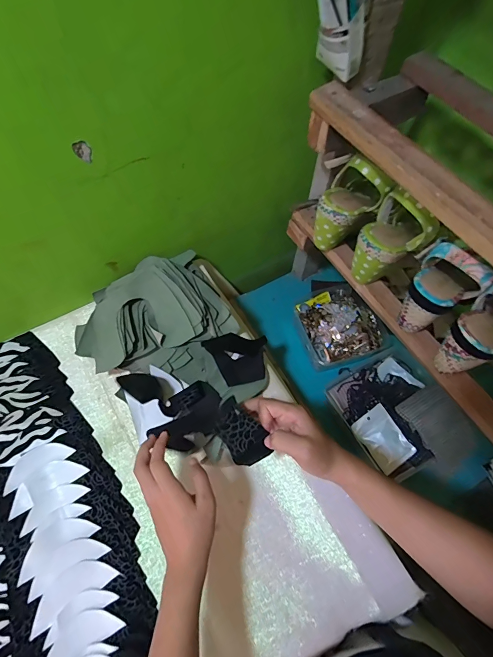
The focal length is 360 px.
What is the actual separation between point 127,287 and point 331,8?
0.45 m

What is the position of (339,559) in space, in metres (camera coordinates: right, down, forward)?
(0.123, 0.304, 0.471)

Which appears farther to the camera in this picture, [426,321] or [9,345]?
[9,345]

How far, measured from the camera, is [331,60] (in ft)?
1.47

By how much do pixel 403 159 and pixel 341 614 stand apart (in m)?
0.55

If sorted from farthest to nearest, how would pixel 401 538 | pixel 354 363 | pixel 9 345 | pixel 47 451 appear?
pixel 354 363 → pixel 9 345 → pixel 47 451 → pixel 401 538

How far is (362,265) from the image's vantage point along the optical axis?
0.51 metres

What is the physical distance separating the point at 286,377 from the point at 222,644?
426 mm

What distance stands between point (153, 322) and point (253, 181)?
1.025 feet

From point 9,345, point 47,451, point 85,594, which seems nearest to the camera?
point 85,594

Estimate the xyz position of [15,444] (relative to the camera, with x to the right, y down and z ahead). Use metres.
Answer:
(-0.336, 0.169, 0.521)

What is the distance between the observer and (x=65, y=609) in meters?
0.44

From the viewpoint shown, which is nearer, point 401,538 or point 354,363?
point 401,538

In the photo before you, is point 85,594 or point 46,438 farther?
point 46,438

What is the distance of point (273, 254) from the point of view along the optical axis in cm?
82.8

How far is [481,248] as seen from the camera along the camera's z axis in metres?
0.35

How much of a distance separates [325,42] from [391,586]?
2.233 feet

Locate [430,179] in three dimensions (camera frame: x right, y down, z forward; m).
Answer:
(0.195, -0.157, 0.379)

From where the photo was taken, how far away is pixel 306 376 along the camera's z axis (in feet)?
2.39

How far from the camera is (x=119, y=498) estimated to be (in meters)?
0.50

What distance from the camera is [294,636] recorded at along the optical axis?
44.4cm

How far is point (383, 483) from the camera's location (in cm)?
36.3

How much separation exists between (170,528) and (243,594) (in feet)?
0.55
